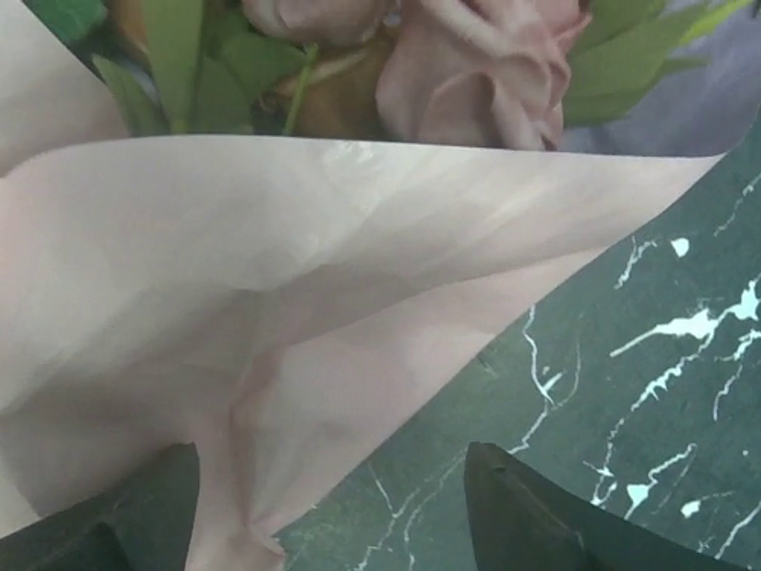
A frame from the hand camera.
- end effector lateral offset to the green stem located at (312,49): left by 0.1 inches
- fingertip plane to the green stem located at (312,49): 1.8 inches
